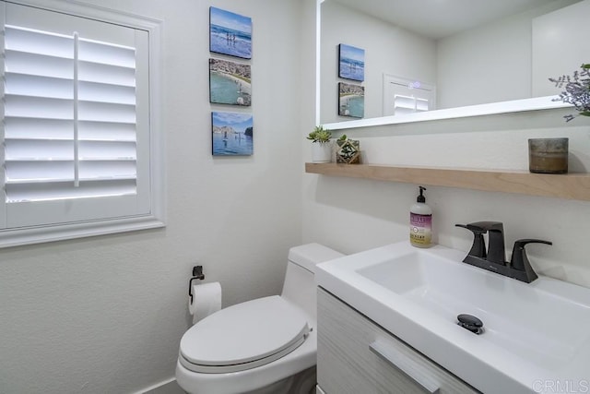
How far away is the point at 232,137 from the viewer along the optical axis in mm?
1539

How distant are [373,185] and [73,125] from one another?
1267 millimetres

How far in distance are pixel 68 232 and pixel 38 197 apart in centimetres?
17

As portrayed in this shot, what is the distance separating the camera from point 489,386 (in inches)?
19.1

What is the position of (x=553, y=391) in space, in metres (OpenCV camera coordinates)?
(0.37, 0.28, 0.43)

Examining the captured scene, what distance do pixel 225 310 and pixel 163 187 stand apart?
0.64 meters

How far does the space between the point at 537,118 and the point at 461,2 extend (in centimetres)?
51

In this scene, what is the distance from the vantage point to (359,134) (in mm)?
1426

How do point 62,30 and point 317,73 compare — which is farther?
point 317,73

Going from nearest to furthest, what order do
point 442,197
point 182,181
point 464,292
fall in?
point 464,292, point 442,197, point 182,181

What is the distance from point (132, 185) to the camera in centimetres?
131

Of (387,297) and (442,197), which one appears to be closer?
(387,297)

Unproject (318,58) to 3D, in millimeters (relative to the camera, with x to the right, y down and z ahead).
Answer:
(129, -761, 1619)

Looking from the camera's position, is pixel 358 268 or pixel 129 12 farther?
pixel 129 12

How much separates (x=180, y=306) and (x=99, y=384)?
1.43 feet

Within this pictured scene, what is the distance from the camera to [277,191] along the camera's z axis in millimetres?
1735

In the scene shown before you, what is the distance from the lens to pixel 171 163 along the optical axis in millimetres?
1395

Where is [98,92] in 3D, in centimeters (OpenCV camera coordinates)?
(-81, -43, 121)

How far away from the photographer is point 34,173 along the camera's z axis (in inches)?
44.1

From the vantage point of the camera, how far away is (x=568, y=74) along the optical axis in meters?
0.78

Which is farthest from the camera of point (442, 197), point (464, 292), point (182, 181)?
point (182, 181)

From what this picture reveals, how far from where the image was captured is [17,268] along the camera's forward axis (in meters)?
1.12

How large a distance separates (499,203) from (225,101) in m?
1.25
